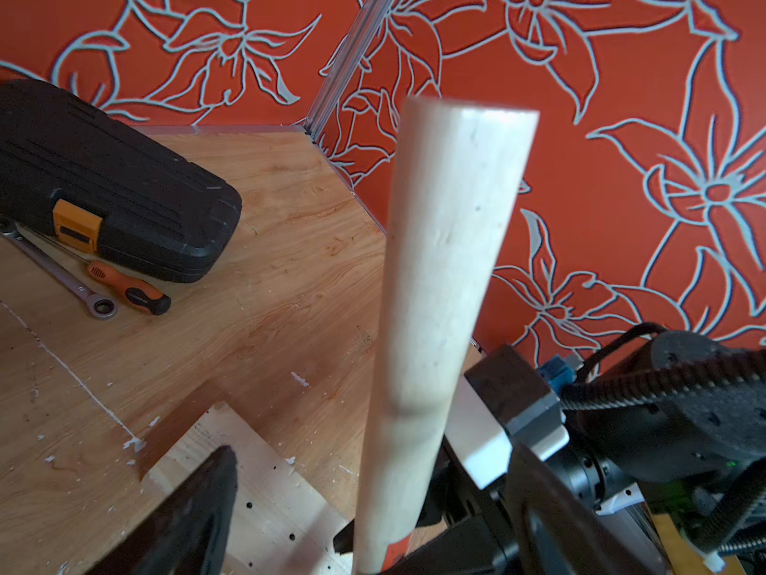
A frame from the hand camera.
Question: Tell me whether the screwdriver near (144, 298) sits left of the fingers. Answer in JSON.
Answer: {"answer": true}

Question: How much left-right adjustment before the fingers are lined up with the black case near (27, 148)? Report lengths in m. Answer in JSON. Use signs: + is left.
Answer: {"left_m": 0.33}

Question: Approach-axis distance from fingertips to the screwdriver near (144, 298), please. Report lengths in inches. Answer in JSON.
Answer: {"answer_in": 9}

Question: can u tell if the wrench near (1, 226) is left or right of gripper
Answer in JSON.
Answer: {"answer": "left"}

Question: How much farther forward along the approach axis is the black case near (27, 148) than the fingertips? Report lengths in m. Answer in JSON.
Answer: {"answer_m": 0.26}

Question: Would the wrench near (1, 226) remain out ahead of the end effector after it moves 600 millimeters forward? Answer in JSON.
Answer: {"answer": false}

